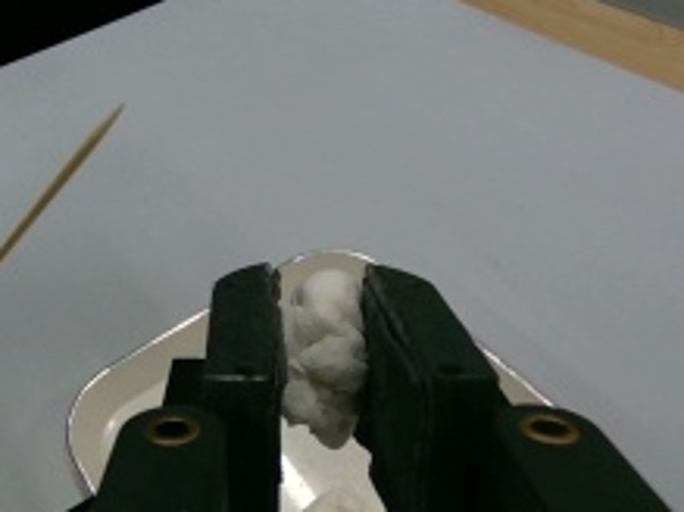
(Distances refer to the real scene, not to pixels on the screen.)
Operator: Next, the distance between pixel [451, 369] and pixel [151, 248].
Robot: 11.3 inches
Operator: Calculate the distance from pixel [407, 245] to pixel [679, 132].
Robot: 6.5 inches
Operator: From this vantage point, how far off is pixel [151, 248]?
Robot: 13.5 inches
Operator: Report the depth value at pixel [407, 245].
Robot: 13.2 inches
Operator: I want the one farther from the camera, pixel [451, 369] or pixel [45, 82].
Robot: pixel [45, 82]
